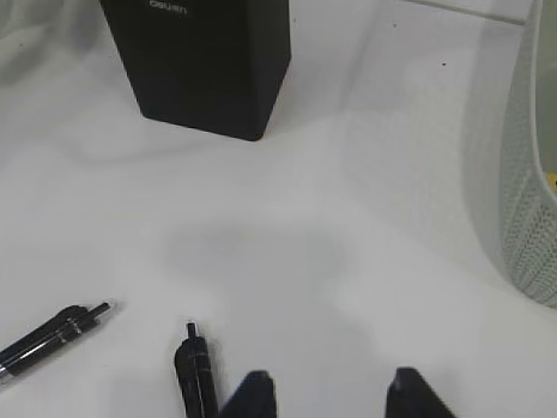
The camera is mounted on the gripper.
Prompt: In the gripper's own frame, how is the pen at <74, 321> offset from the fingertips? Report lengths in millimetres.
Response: left by 118mm; down by 68mm; forward by 148mm

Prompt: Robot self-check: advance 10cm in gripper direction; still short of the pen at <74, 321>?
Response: yep

